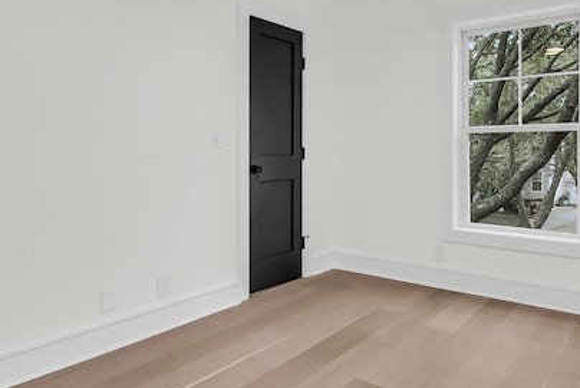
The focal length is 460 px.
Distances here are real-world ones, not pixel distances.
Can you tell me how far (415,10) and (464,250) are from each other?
6.79 feet

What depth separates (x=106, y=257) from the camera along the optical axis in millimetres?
2827

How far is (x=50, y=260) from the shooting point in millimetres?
2595

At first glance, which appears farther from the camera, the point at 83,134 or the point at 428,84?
the point at 428,84

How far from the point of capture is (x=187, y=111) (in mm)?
3207

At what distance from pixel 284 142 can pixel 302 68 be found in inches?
27.6

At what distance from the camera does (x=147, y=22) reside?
9.70 feet

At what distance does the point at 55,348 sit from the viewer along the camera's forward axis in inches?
102

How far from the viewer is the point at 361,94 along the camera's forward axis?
4231 mm

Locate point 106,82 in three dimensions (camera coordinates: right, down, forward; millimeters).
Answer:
(-1037, -644, 2777)

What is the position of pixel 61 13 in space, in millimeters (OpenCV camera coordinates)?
(-1195, -957, 2575)

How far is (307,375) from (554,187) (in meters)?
2.35

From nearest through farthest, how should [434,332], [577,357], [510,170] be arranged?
[577,357] → [434,332] → [510,170]

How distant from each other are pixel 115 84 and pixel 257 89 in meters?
1.18

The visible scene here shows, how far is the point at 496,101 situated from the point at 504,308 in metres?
1.62

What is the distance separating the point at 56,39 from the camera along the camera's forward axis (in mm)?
2560

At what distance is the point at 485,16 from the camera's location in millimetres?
3357

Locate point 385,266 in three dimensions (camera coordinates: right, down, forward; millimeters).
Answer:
(880, 657, 4110)

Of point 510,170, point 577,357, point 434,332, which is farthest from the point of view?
point 510,170

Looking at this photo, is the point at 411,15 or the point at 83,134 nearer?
the point at 83,134

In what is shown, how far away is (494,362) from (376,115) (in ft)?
7.89

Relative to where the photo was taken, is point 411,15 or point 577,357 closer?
point 577,357

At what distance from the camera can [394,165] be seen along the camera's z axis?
4.03 m
